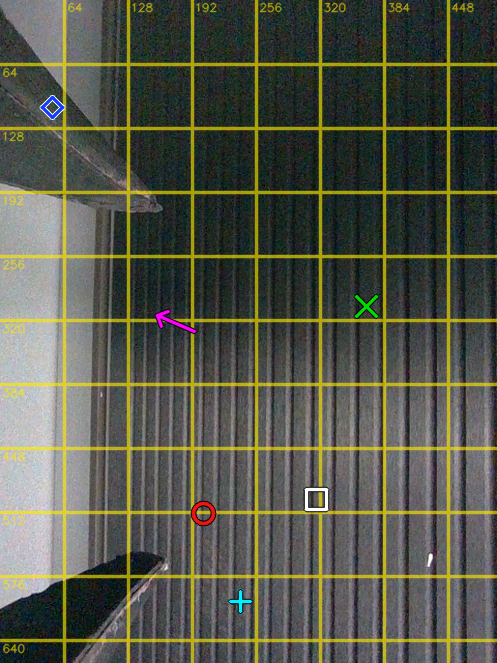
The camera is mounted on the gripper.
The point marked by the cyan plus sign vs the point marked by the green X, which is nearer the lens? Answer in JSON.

{"value": "point marked by the green X"}

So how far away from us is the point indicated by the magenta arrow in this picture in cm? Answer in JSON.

{"value_cm": 52.2}

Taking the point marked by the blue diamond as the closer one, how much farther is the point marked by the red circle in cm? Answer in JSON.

{"value_cm": 41.1}

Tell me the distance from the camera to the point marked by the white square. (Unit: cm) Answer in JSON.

{"value_cm": 40.8}

